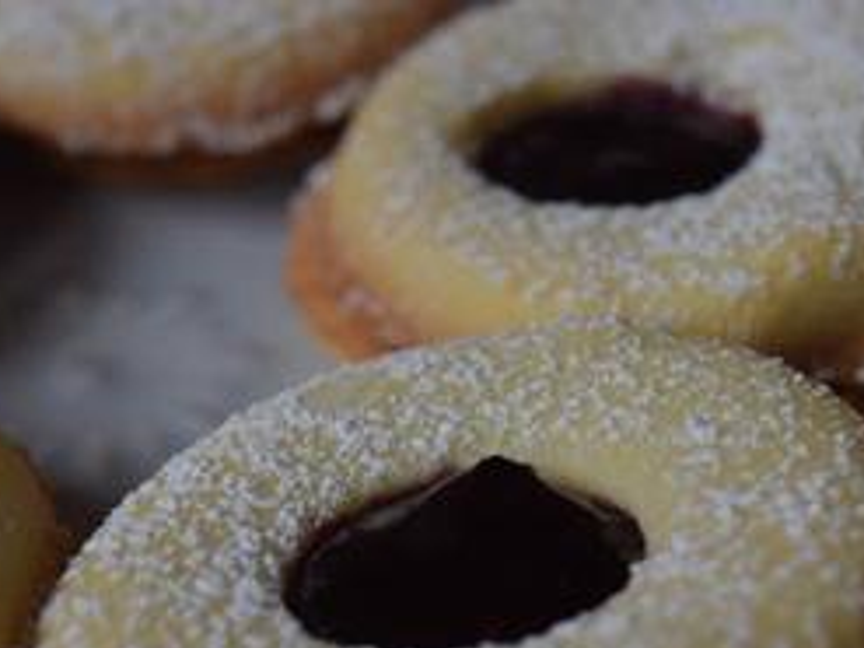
**How far does the cookie hole opening at pixel [463, 562] lie from the point of view of this shot? No need to be exact. Tell me briefly.**
It's 22 cm away.

**Is the surface at [550, 502] at a shallower depth than the surface at [299, 324]?**
Yes.

**Find the depth of the surface at [166, 159]. No need to be exact. Tell me briefly.**
That's 30 cm.

